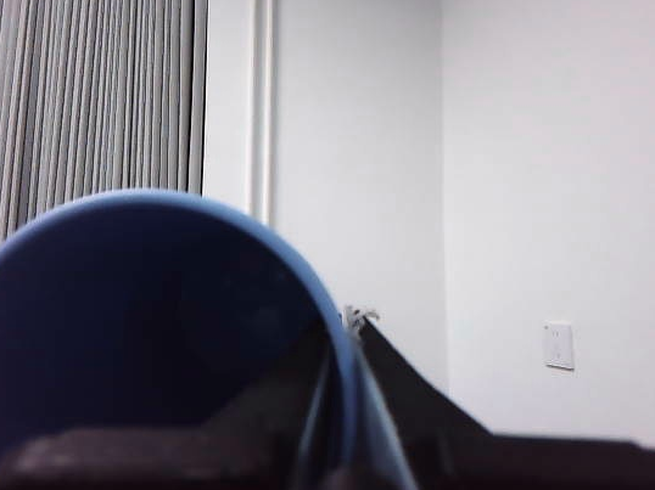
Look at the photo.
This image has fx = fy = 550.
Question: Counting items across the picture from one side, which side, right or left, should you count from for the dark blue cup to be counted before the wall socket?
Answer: left

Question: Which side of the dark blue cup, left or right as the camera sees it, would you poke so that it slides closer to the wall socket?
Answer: left

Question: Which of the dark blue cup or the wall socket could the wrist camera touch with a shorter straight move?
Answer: the dark blue cup

